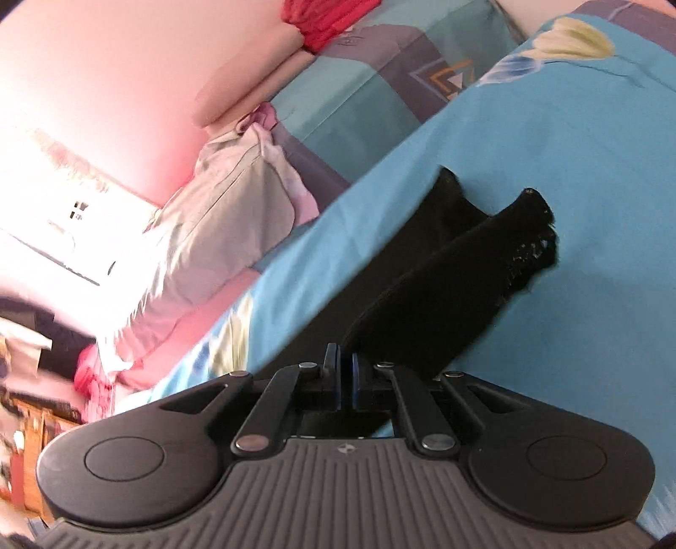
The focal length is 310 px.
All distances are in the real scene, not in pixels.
The spot at pixel [292, 135] and the spot at pixel [508, 414] sit about 742mm from each other.
Between the pillow at [220, 220] and the spot at pixel [487, 143], the greater distance from the camera belongs to the pillow at [220, 220].
Measured from the camera, the farther of the spot at pixel [571, 150] and the spot at pixel [292, 135] is the spot at pixel [292, 135].
